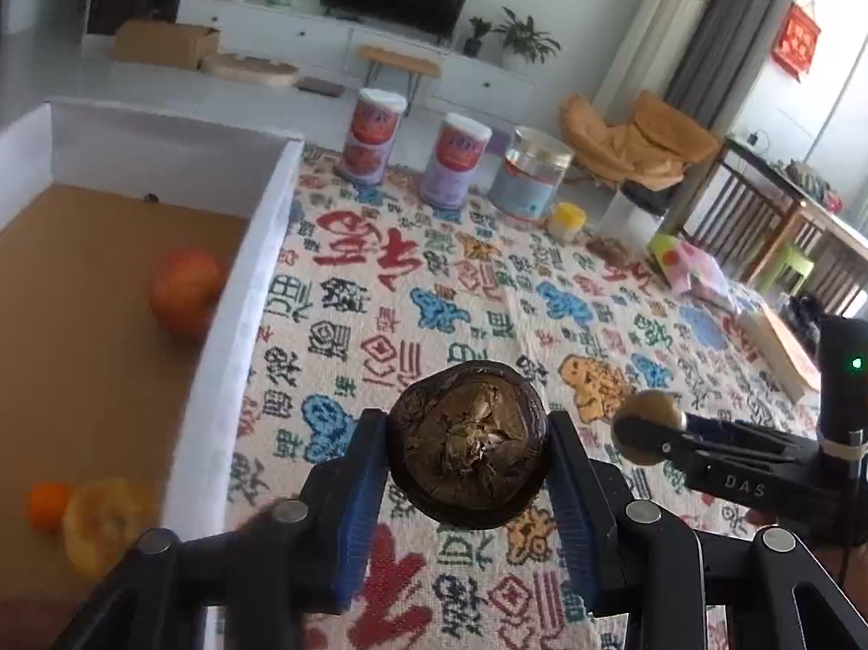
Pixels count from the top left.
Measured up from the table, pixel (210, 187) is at 3 centimetres.
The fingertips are 18 centimetres off the table.
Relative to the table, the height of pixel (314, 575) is 20 centimetres.
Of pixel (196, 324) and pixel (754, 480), pixel (754, 480) is higher.
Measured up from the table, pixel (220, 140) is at 8 centimetres.
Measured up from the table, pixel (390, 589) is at 0 centimetres.
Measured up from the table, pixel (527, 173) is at 8 centimetres.
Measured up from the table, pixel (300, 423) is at 0 centimetres.
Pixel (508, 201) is 3 centimetres above the table.
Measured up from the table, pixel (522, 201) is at 4 centimetres.
